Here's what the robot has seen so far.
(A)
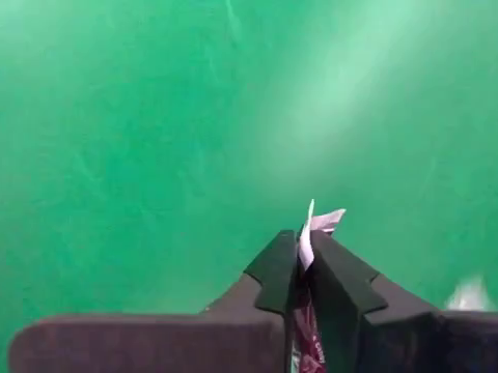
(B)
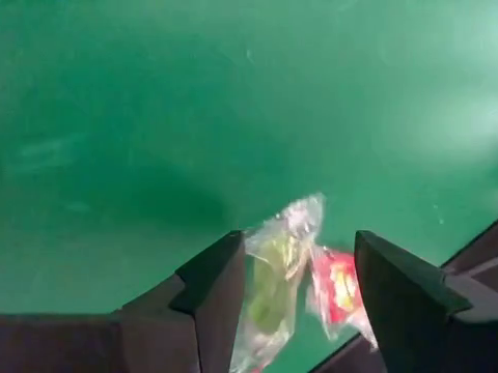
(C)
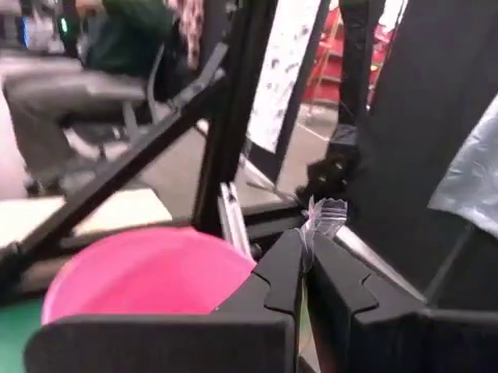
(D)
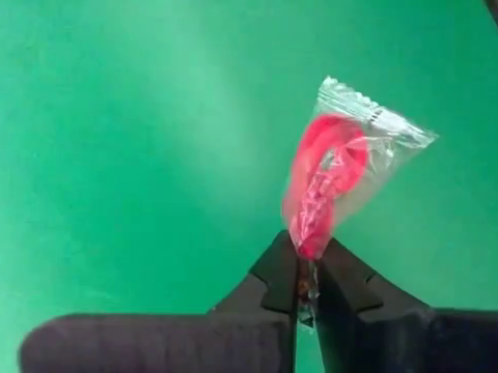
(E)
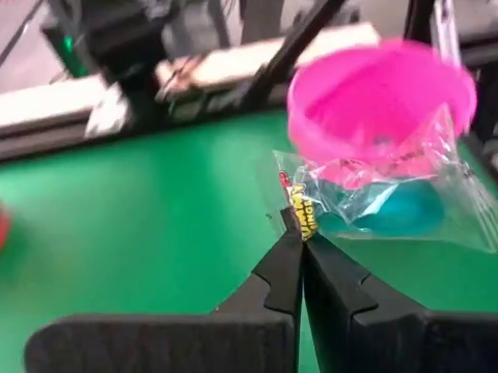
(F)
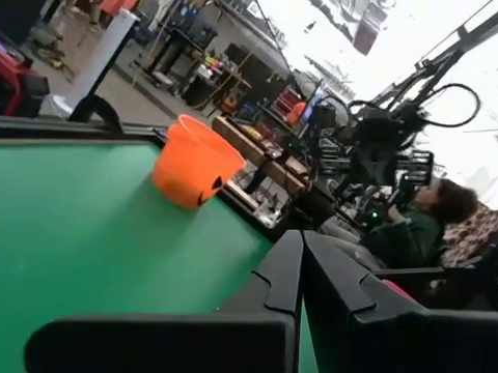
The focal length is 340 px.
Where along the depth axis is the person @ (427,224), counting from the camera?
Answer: 1.946 m
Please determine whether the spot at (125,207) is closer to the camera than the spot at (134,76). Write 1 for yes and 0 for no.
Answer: 1
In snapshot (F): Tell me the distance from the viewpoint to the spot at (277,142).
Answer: 2.311 m
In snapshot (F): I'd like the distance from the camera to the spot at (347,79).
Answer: 4.942 m
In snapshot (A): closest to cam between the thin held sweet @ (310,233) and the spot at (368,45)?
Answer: the thin held sweet @ (310,233)
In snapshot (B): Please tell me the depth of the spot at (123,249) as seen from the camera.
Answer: 0.107 m
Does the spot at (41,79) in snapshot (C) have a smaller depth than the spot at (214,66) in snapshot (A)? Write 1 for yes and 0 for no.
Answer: 0
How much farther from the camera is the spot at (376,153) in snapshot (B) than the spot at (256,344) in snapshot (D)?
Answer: 0.100 m
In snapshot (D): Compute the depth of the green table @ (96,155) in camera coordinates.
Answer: 0.190 m
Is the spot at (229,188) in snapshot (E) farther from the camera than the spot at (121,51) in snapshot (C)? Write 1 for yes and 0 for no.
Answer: 0
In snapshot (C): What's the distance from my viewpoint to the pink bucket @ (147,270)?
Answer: 0.282 m
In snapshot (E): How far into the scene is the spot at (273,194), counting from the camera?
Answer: 0.365 m
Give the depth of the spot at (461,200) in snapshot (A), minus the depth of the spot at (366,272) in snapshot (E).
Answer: 0.108 m
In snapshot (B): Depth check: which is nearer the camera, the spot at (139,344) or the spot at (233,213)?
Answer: the spot at (139,344)
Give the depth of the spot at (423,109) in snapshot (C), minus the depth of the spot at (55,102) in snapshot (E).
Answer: 0.994 m
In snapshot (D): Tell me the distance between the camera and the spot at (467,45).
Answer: 0.180 m
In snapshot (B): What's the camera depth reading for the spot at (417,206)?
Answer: 0.169 m
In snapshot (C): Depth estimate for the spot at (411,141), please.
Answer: 1.604 m
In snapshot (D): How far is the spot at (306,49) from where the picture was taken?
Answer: 0.187 m
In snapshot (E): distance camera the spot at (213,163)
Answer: 0.412 m
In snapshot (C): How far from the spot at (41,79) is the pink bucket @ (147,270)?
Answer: 1.594 m
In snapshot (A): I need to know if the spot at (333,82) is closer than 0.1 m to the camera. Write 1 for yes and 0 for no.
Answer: 0
